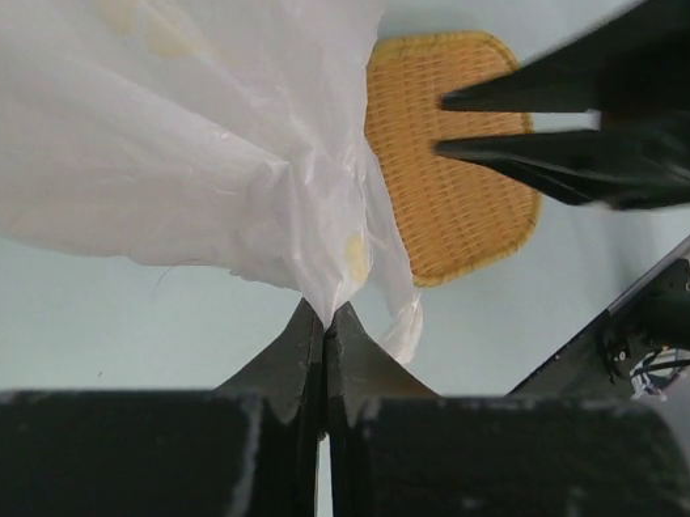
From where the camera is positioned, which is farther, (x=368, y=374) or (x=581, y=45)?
(x=581, y=45)

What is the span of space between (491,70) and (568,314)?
0.271 meters

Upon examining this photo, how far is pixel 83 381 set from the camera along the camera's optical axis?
29.8 centimetres

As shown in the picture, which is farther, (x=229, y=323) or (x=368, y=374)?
(x=229, y=323)

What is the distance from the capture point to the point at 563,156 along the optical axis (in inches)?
7.95

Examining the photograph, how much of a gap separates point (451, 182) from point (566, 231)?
0.177 metres

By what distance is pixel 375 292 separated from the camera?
1.335 feet

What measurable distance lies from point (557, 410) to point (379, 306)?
37.8 cm

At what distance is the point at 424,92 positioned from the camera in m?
0.408

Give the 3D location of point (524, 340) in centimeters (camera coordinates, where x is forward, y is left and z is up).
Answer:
(50.7, -17.6, -8.1)

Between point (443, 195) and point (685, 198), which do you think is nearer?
point (685, 198)

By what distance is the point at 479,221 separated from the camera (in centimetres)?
45.0

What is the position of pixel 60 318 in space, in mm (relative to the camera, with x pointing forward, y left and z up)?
(289, 166, -35)

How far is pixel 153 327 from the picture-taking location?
31.8 cm

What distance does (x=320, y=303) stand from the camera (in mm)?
127

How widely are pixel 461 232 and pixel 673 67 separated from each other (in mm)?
259

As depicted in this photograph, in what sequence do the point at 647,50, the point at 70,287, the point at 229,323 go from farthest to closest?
the point at 229,323 → the point at 70,287 → the point at 647,50

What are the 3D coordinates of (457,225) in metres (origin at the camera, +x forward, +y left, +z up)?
(0.436, -0.095, 0.029)

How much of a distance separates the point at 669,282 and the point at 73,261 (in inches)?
25.76

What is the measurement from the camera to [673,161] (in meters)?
0.170

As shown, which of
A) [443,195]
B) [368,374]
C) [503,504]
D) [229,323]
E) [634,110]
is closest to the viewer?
[503,504]

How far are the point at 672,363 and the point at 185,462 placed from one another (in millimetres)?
675

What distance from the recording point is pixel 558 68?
0.672 feet
